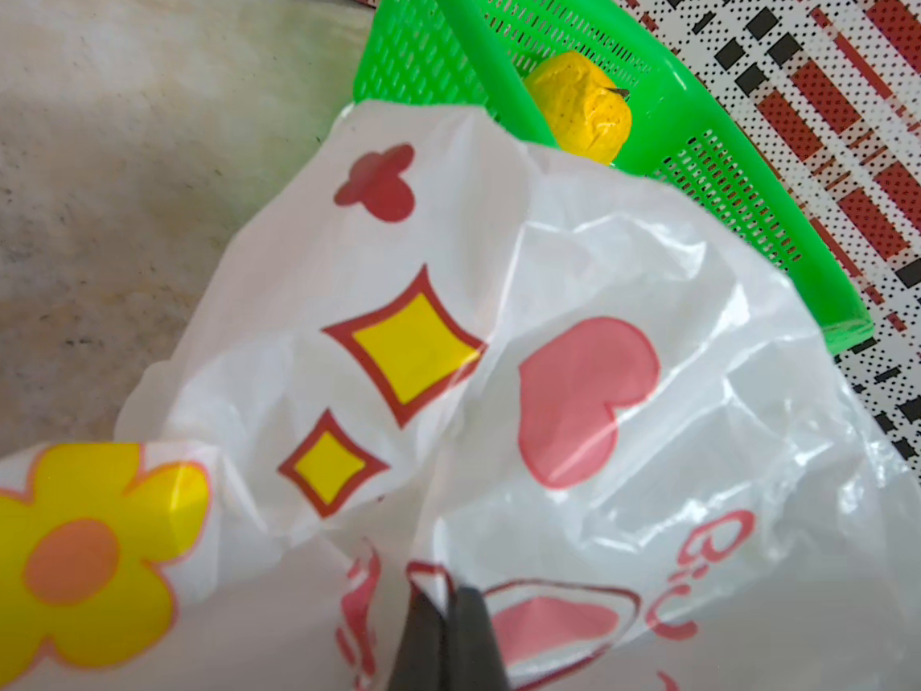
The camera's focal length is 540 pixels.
alignment offset from the gripper's centerline to the green basket at [470, 43] ... Right 10 mm and up 81 mm
jaw tips to the green basket at [470, 43] forward along the approach axis ... 144 mm
